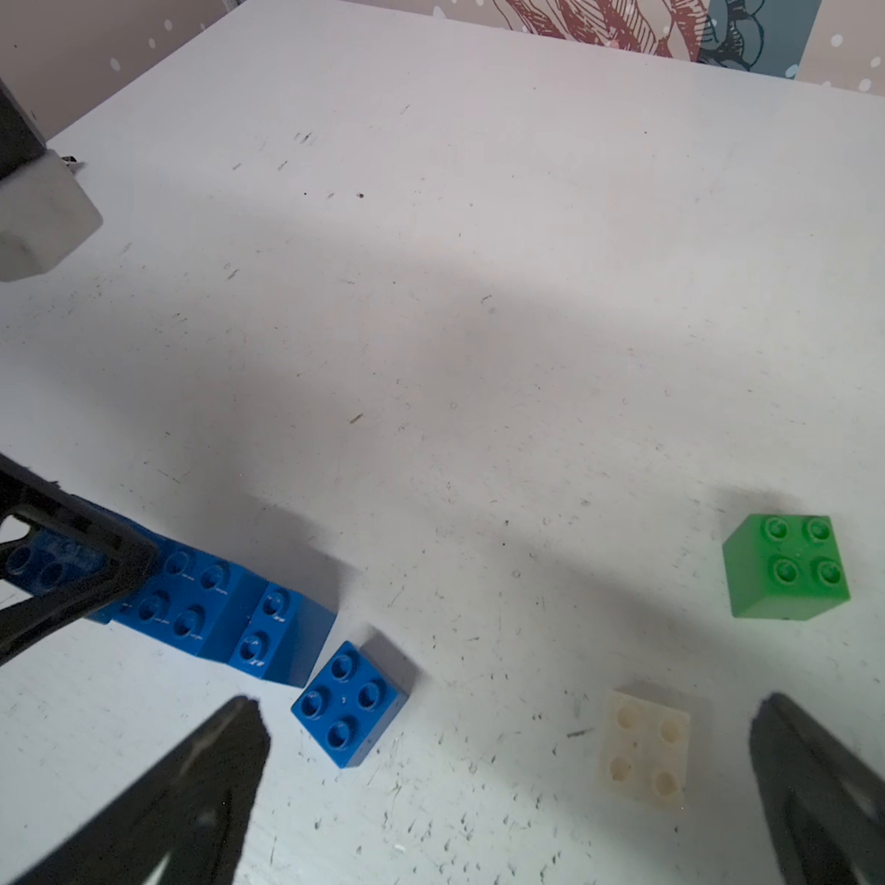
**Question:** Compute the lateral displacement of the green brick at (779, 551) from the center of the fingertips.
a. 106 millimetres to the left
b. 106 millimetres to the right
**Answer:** b

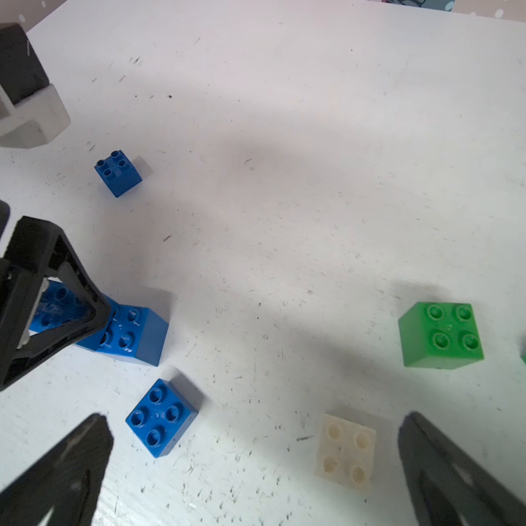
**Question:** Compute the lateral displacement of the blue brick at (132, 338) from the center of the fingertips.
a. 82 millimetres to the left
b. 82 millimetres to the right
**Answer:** a

